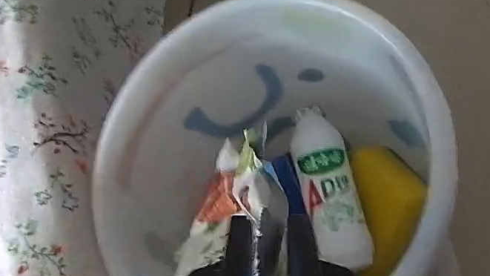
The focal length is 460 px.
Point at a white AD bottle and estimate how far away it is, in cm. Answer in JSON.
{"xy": [330, 193], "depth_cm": 28.6}
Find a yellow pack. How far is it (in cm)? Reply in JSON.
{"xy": [389, 193], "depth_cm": 28.1}
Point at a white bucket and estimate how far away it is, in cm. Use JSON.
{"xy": [134, 126], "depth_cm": 25.7}
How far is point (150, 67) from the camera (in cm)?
25.3
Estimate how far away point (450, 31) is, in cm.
52.4
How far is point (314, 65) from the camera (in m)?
0.290
